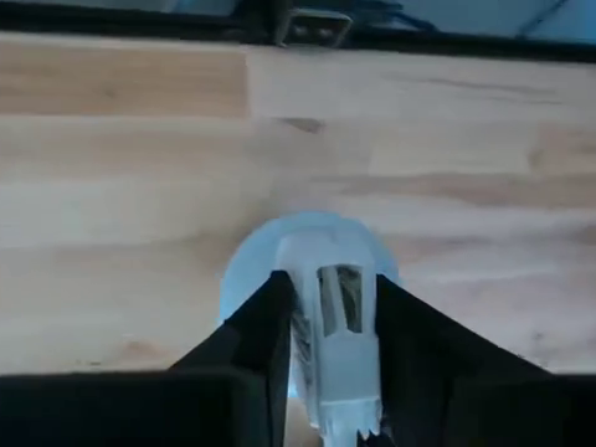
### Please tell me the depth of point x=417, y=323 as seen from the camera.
around 7.5 cm

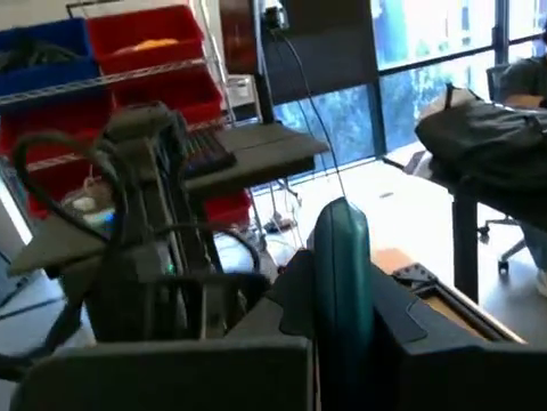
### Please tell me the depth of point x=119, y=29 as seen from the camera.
around 230.9 cm

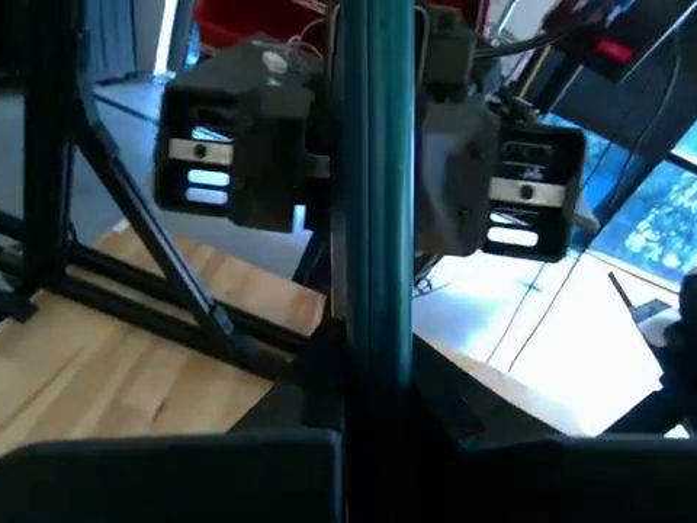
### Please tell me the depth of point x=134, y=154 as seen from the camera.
around 235.5 cm

